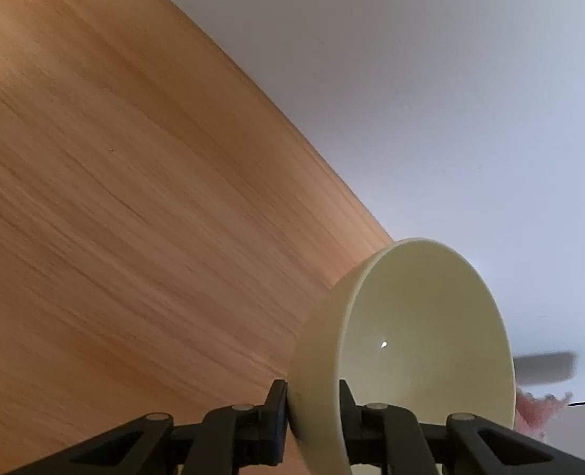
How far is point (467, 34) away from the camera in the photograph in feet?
0.824

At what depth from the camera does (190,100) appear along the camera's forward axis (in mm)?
283

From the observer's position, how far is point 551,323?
49.8 centimetres

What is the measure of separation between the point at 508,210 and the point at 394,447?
0.368m

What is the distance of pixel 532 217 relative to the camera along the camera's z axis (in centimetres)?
36.7

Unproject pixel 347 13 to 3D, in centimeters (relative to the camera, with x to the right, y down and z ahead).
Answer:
(3.9, -17.5, 27.0)

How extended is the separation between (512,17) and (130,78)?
274mm

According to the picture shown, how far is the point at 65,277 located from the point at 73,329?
1.11 inches

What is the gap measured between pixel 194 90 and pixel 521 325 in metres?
0.546

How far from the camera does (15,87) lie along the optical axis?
18.3 centimetres

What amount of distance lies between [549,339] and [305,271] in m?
0.466

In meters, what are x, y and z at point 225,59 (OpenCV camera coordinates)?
(-0.059, -0.158, 0.321)

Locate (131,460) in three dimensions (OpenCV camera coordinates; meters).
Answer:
(-0.034, 0.044, 0.067)

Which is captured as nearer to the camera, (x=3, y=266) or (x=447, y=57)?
(x=3, y=266)

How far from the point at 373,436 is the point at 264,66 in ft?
1.029

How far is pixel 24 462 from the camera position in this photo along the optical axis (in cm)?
14.2

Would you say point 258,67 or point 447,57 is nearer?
point 447,57

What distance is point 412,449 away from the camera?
0.241ft

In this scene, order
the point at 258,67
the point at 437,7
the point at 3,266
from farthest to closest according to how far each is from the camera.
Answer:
the point at 258,67
the point at 437,7
the point at 3,266

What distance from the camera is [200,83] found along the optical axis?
29.6 cm

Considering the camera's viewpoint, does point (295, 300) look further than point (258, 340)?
Yes

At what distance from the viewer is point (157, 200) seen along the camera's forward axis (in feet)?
0.807

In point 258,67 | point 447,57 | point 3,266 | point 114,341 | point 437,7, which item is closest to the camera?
point 3,266
